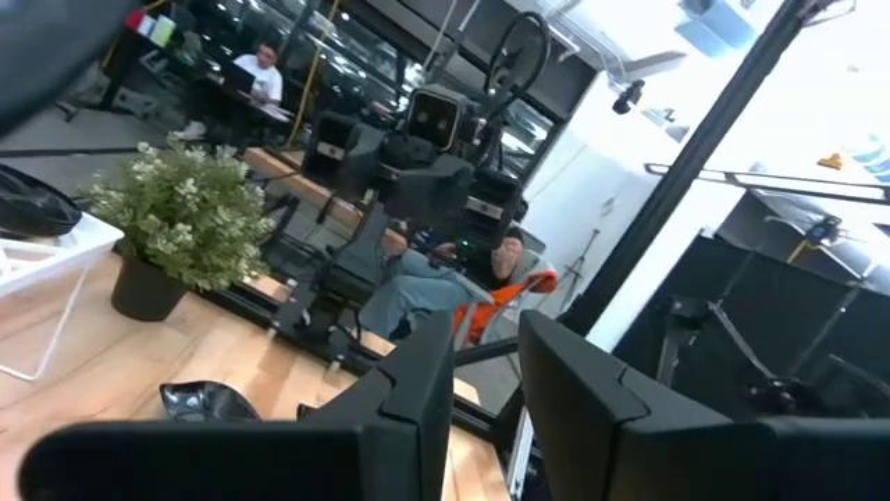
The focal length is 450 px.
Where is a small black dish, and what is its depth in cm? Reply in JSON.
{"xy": [209, 404], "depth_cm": 45.7}
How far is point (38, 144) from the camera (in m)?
2.752
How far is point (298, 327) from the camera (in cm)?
70.6
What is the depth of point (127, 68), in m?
3.971
